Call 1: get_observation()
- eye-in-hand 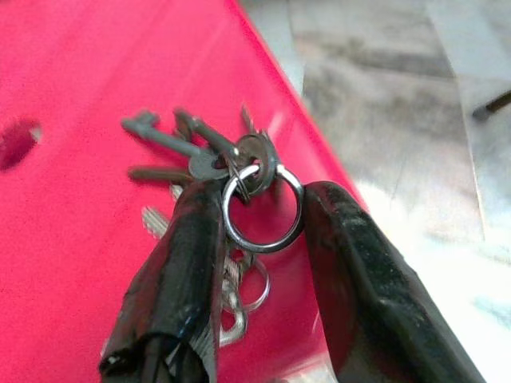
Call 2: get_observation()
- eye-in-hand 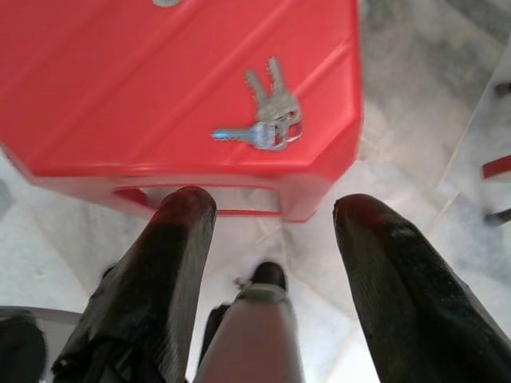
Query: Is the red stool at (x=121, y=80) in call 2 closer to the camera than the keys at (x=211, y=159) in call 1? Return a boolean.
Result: false
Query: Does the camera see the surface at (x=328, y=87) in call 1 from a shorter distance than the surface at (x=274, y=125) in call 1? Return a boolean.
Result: false
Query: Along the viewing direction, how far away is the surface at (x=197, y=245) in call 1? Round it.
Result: 6 cm
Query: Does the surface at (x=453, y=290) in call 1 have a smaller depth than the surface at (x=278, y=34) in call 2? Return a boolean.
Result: false
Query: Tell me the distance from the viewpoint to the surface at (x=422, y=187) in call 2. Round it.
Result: 67 cm
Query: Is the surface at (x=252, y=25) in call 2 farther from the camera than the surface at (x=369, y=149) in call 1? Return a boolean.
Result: false
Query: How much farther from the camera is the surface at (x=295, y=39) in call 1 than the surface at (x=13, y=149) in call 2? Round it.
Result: 57 cm
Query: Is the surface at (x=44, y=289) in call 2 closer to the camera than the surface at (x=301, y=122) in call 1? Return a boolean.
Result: false
